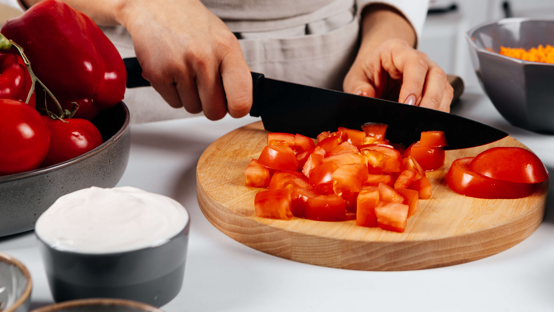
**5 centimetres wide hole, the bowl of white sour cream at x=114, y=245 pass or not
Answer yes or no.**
No

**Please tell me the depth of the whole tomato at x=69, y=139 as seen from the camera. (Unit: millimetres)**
620 millimetres

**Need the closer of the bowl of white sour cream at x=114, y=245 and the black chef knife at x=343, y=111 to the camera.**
The bowl of white sour cream

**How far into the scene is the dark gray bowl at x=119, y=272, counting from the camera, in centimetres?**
52.0 centimetres

